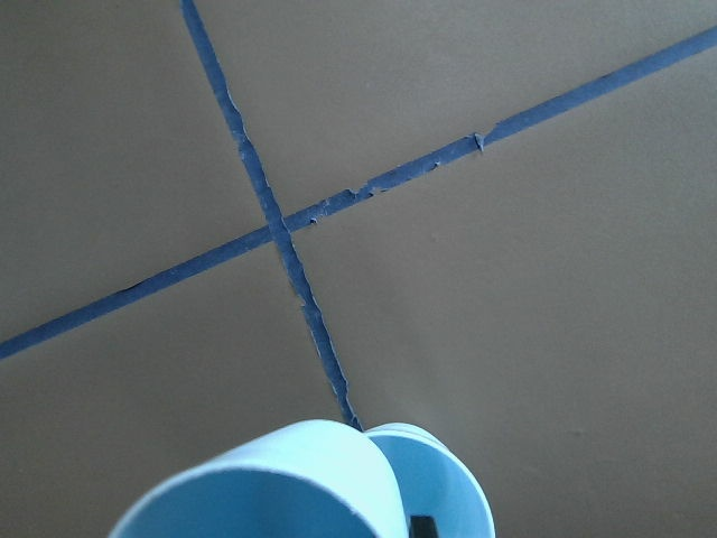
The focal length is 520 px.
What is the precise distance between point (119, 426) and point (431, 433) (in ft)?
0.58

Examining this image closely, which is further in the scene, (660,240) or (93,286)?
(93,286)

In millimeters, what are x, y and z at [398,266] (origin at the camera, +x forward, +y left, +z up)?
(288, -21, 1)

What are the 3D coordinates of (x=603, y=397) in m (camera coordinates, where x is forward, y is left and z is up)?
(0.267, -0.125, -0.067)

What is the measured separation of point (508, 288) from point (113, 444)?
239mm

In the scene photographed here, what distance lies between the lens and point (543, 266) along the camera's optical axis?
0.28 meters

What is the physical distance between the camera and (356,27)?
30.9 cm

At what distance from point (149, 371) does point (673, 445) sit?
0.28 m

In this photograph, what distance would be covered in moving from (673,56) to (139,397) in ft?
1.17

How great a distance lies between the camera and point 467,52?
29.9 cm

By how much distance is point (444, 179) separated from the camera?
29.1 centimetres

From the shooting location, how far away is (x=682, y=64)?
0.928 ft

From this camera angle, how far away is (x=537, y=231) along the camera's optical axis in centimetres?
28.1

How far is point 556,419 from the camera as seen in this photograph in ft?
0.88

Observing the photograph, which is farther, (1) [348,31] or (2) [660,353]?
(1) [348,31]

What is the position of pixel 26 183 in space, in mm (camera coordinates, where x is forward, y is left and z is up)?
(322, 208, 52)

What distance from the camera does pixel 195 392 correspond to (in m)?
0.29

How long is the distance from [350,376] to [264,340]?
5.2 centimetres

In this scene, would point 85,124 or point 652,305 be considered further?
point 85,124

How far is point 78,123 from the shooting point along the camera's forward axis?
1.056 feet

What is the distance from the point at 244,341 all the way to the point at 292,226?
0.07 metres
